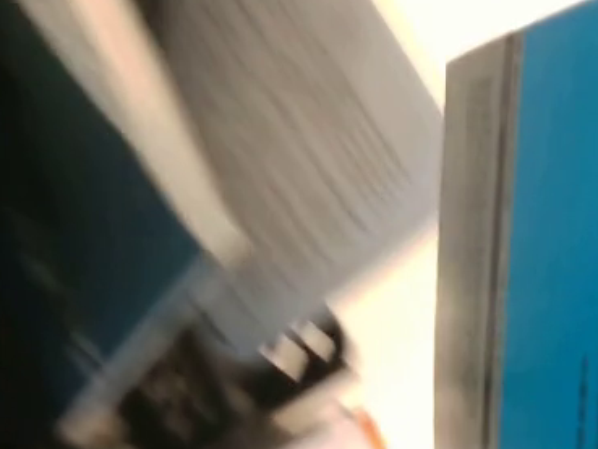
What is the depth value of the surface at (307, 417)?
It's 0.534 m away.
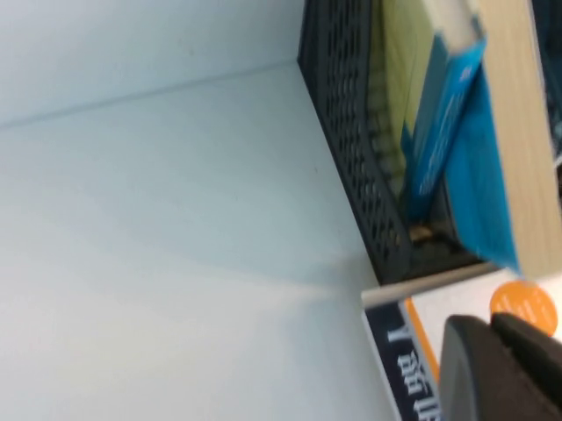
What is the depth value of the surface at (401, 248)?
It's 0.411 m away.
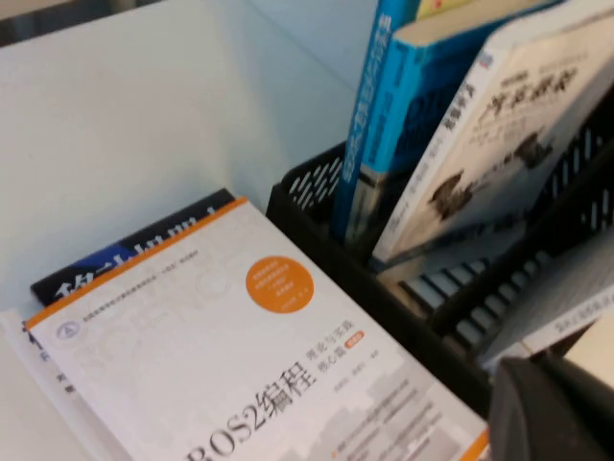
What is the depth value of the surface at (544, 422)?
It's 0.090 m away.
